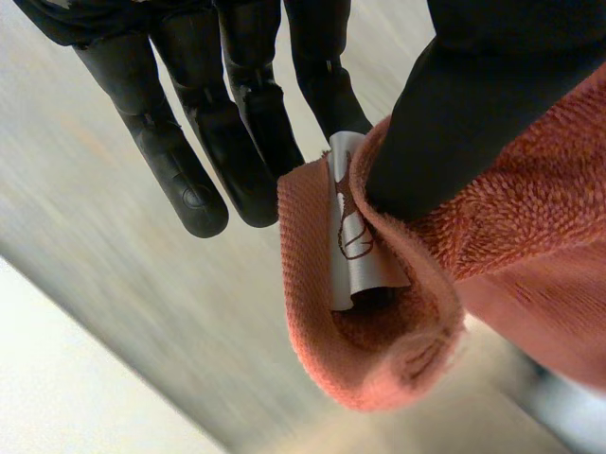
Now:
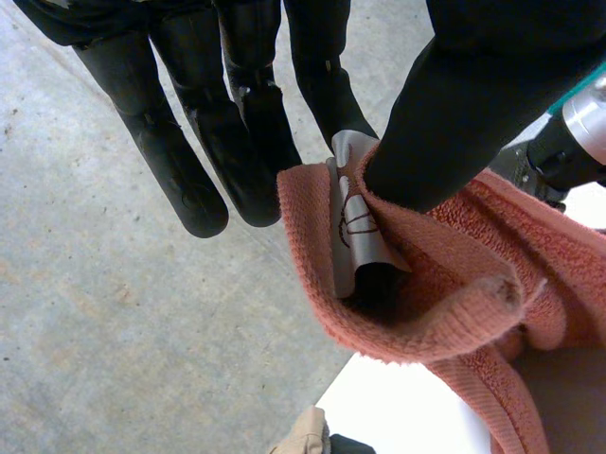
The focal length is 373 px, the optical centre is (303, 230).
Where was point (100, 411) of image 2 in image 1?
[206, 303]
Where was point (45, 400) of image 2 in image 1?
[151, 288]
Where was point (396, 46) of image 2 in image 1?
out of view
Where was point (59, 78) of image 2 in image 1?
out of view
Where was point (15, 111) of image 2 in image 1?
out of view
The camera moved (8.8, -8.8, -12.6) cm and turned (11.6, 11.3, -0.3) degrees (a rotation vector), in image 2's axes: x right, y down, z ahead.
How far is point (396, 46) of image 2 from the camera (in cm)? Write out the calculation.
Same point in image 1: out of view, so can't triangulate
Depth by eye ≈ 90.1 cm
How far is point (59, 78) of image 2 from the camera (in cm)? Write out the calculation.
Same point in image 1: out of view, so can't triangulate
Depth by eye ≈ 72.0 cm
